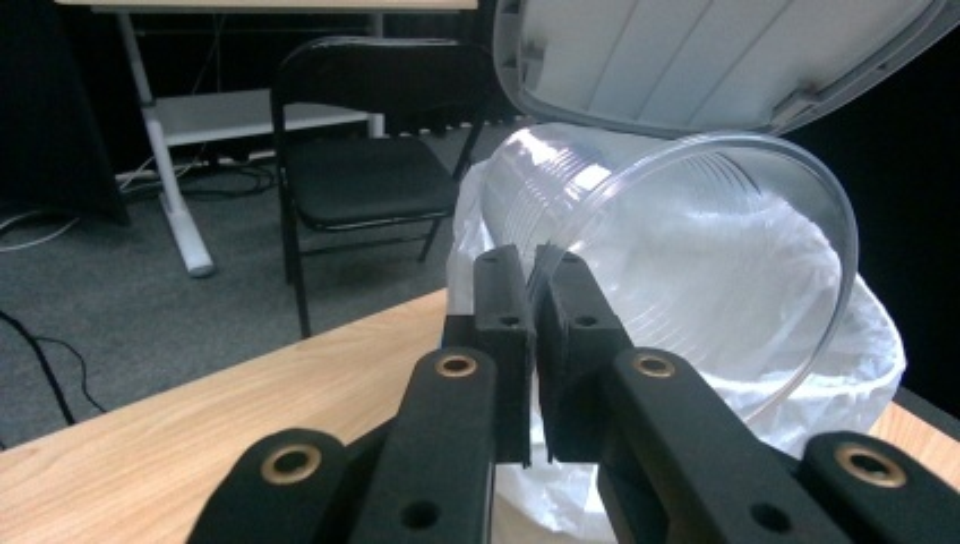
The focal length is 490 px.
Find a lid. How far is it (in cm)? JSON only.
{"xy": [664, 69], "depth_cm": 26.8}
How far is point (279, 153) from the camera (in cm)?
96.3
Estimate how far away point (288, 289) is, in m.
1.46
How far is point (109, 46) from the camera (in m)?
1.49
